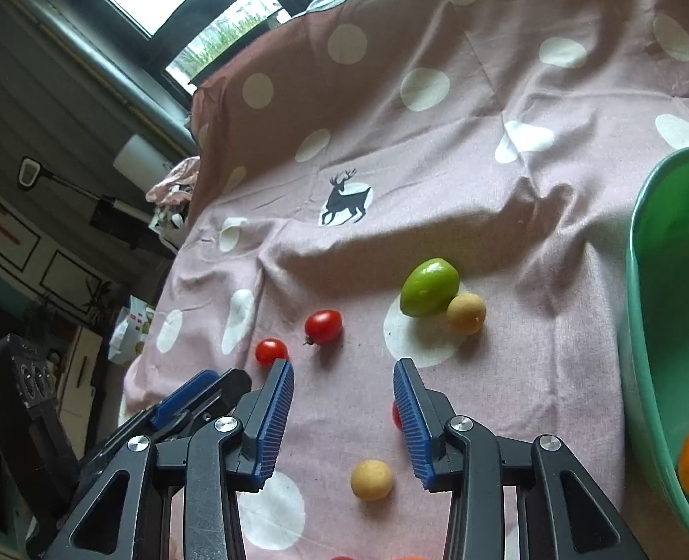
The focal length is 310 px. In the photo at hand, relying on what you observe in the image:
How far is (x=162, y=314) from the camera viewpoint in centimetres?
43.8

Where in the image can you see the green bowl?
(637,294)

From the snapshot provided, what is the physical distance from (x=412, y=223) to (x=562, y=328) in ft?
0.42

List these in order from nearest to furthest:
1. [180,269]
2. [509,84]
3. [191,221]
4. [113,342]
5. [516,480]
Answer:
1. [516,480]
2. [509,84]
3. [180,269]
4. [191,221]
5. [113,342]

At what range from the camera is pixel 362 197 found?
12.46 inches

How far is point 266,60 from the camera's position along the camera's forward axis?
423mm

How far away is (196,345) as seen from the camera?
342mm

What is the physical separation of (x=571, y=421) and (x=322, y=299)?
21.4 centimetres

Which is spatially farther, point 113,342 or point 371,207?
point 113,342

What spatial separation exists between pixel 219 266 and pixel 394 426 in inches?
12.29

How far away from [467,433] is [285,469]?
7.26 inches

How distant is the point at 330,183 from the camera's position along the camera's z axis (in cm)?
36.0

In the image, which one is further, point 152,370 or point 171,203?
point 171,203

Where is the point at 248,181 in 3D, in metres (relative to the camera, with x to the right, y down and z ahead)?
(-0.173, -0.178, 0.512)

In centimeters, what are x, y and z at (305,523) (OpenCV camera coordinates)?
(-2.9, 17.4, 16.7)

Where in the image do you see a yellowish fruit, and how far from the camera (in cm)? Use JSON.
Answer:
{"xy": [371, 479], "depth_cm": 14.8}

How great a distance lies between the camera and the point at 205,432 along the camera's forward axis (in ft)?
0.23

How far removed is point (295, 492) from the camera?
0.609 feet

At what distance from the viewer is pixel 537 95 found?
9.10 inches
